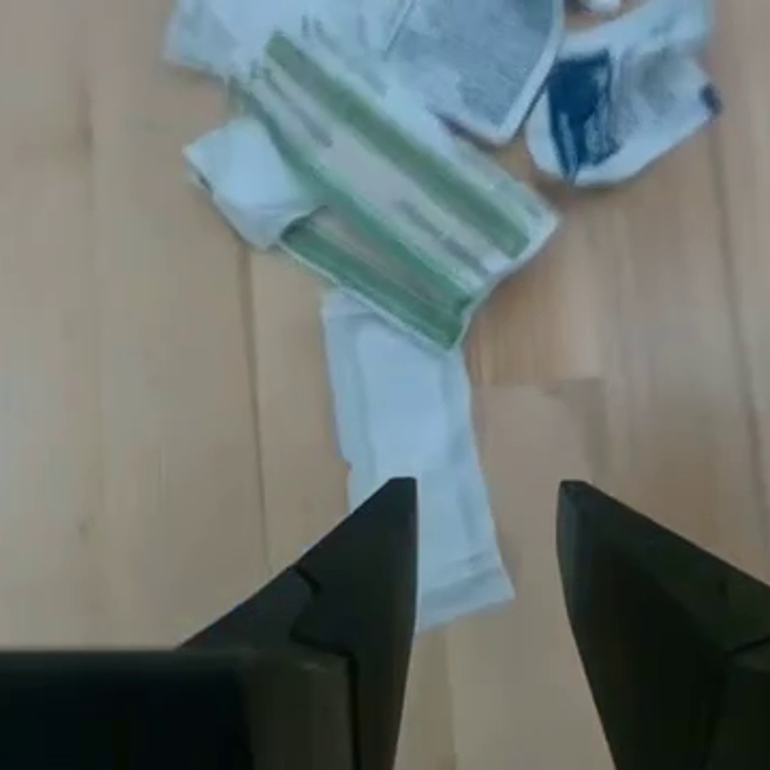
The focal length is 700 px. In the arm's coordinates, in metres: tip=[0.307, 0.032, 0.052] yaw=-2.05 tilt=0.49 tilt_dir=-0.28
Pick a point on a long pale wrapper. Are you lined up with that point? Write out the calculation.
Long pale wrapper: at (418, 437)
Going straight down, the gripper lands at: (491, 493)
Error right in the image ~ -0.018 m
Error up in the image ~ 0.013 m
Image right, in the arm's axes = (cos(yaw), sin(yaw)) = (cos(-2.05), sin(-2.05)) = (-0.461, -0.887)
Image up, in the arm's axes = (-sin(yaw), cos(yaw)) = (0.887, -0.461)
Move = error right * image right + error up * image up = -0.018 * (-0.461, -0.887) + 0.013 * (0.887, -0.461) = (0.020, 0.010) m
Goal = tip + move = (0.307, 0.032) + (0.020, 0.010) = (0.327, 0.042) m
Distance to move = sqrt(0.020**2 + 0.010**2) = 0.022 m
Lined up (within 0.02 m)? 0.022 >= 0.02, so no
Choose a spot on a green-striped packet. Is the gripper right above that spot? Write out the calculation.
Green-striped packet: at (381, 204)
Going straight down, the gripper lands at: (491, 493)
Error right in the image ~ -0.025 m
Error up in the image ~ 0.070 m
Image right, in the arm's axes = (cos(yaw), sin(yaw)) = (cos(-2.05), sin(-2.05)) = (-0.461, -0.887)
Image up, in the arm's axes = (-sin(yaw), cos(yaw)) = (0.887, -0.461)
Move = error right * image right + error up * image up = -0.025 * (-0.461, -0.887) + 0.070 * (0.887, -0.461) = (0.074, -0.010) m
Goal = tip + move = (0.307, 0.032) + (0.074, -0.010) = (0.381, 0.022) m
Distance to move = sqrt(0.074**2 + (-0.010)**2) = 0.075 m
Lined up (within 0.02 m)? 0.075 >= 0.02, so no
